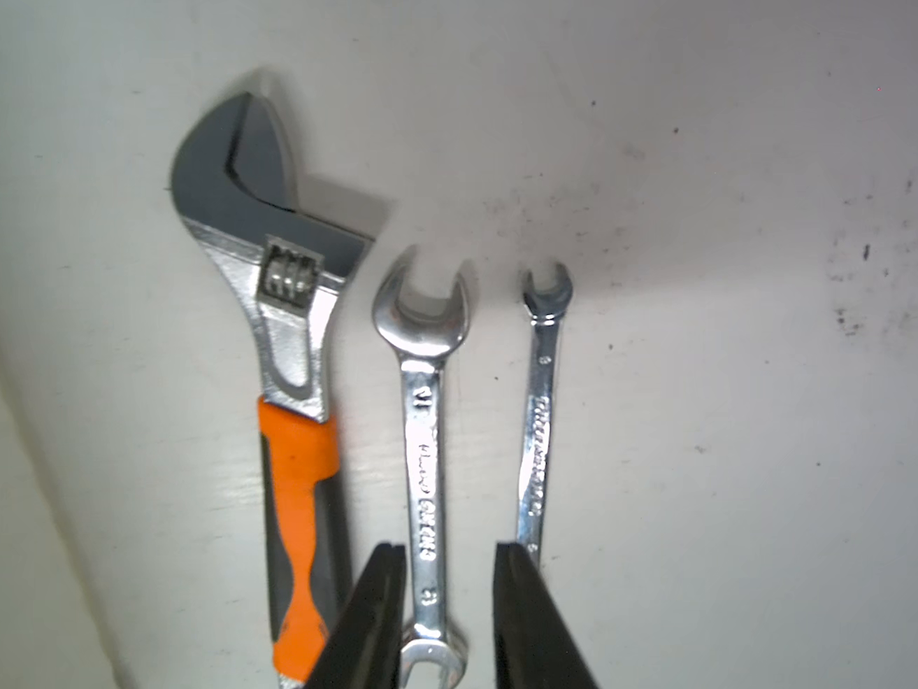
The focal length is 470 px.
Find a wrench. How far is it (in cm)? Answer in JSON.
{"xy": [423, 428], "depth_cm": 15.1}
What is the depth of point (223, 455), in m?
0.156
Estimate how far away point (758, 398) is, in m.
0.156
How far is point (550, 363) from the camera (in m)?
0.150
